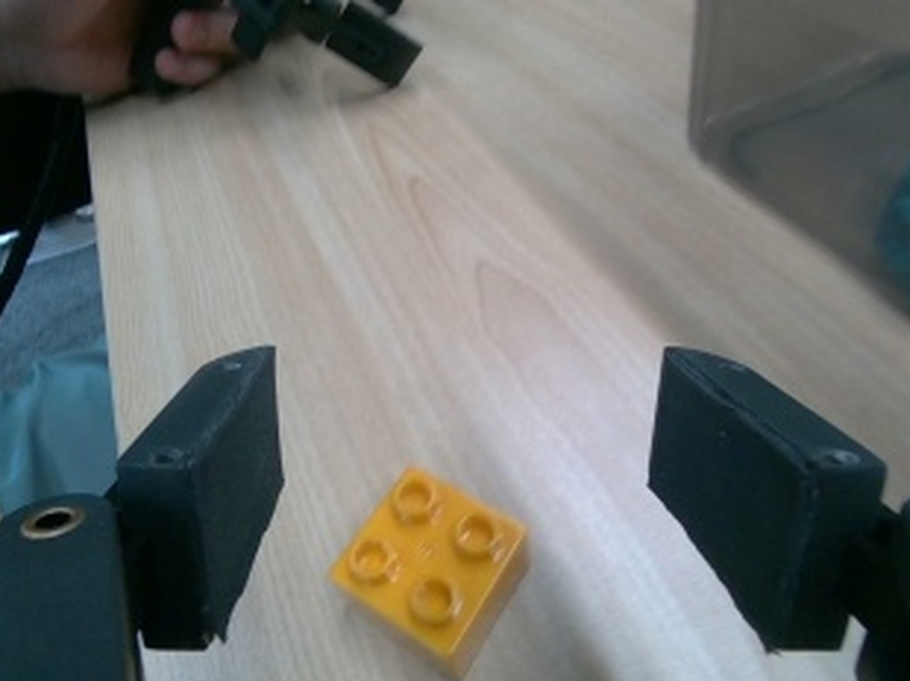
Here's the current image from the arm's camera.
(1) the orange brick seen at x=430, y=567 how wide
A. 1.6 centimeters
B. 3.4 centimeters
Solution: B. 3.4 centimeters
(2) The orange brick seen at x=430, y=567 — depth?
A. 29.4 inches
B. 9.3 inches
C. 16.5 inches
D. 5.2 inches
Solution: D. 5.2 inches
